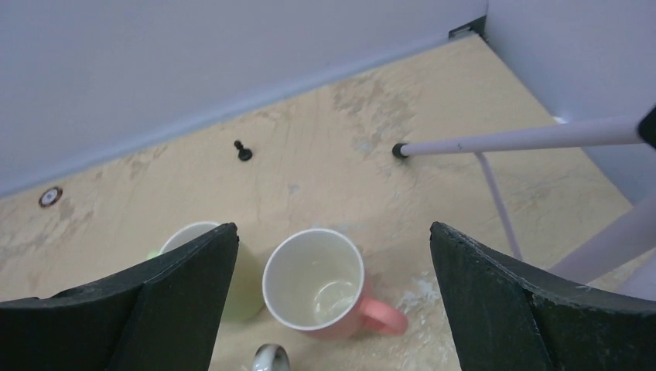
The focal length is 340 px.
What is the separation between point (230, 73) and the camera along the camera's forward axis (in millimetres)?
528

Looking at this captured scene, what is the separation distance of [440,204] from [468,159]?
7.1 centimetres

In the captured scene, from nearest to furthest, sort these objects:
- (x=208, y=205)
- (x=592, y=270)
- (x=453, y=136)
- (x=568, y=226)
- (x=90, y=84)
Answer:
(x=592, y=270)
(x=568, y=226)
(x=453, y=136)
(x=208, y=205)
(x=90, y=84)

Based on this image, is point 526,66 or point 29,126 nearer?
point 526,66

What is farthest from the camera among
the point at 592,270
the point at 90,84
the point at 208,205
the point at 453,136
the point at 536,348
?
the point at 90,84

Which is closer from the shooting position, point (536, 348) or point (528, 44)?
point (536, 348)

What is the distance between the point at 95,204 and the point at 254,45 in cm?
34.7

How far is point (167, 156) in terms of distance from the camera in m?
0.537

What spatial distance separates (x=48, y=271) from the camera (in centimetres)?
46.2

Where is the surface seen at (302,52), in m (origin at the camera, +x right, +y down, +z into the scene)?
(-0.051, -0.215, 0.526)

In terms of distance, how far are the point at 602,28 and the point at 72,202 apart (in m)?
0.735

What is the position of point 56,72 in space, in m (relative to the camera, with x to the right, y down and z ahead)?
(-0.395, -0.168, 0.472)

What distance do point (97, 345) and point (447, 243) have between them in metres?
0.107

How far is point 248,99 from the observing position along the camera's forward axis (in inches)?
22.23

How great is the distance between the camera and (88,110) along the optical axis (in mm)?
528

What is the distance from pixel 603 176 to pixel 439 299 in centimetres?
22.3

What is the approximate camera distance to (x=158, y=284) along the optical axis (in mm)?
82

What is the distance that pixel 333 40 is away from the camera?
0.520m

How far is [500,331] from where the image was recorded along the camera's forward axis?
0.275 ft

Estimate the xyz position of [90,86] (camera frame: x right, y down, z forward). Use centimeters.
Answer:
(-36.6, -15.5, 49.9)

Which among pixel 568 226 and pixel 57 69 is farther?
pixel 57 69

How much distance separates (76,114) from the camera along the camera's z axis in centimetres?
52.8

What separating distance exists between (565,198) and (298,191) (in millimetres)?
305
